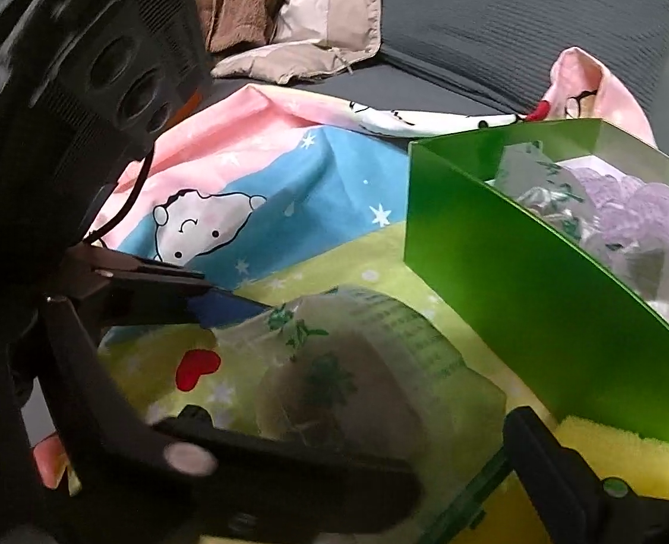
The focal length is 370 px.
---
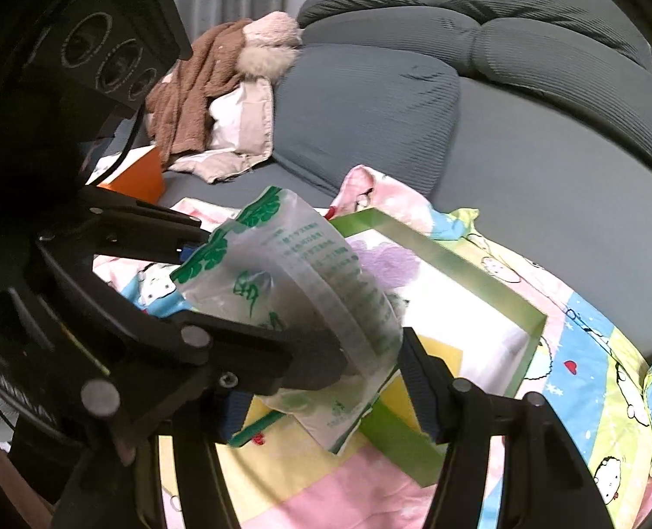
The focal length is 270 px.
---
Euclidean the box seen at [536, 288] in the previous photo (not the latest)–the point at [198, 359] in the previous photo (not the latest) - 15.4 centimeters.
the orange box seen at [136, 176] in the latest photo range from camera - 38.1 centimeters.
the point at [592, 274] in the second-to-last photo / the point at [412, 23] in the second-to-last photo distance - 50.6 centimeters.
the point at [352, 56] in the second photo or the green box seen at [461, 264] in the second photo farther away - The point at [352, 56] in the second photo.
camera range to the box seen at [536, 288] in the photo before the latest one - 11.9 centimeters.
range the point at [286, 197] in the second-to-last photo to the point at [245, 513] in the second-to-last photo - 21.8 centimeters.
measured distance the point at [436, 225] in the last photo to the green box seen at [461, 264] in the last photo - 17.9 centimeters.
